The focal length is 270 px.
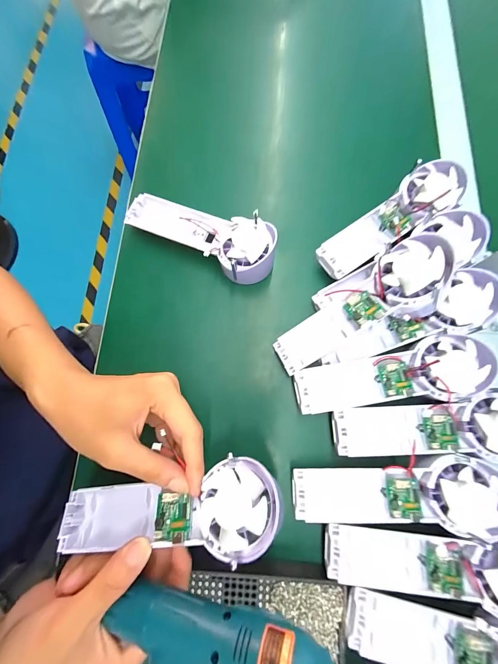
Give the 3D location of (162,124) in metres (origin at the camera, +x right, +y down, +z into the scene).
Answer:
(-0.226, -0.544, 0.714)

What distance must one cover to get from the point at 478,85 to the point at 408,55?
45.7 centimetres

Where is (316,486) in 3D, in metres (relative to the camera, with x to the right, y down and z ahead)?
(0.060, 0.137, 0.241)

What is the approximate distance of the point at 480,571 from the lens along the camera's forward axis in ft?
0.722

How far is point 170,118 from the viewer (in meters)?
0.707

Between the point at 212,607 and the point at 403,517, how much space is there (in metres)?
0.166

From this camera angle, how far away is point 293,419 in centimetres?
27.8

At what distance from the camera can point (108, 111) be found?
2.974 feet

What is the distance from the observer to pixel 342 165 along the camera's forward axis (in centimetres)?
73.9

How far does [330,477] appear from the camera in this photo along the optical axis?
24.2cm

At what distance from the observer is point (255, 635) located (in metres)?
0.161

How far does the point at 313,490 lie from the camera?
24.0 cm

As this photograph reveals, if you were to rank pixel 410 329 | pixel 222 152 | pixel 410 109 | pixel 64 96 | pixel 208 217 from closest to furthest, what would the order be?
pixel 410 329
pixel 208 217
pixel 410 109
pixel 222 152
pixel 64 96

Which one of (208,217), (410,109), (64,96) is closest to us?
(208,217)

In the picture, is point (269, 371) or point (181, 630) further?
point (269, 371)

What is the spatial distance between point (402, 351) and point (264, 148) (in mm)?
747

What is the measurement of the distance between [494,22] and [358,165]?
0.555m

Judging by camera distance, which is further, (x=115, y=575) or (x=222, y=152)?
(x=222, y=152)

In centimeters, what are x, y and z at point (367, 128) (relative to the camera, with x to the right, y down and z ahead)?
(29.4, -50.4, 67.4)

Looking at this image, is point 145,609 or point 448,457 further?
point 448,457

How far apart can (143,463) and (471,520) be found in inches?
10.47

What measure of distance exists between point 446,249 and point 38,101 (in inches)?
73.03

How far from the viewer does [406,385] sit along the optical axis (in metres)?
0.258
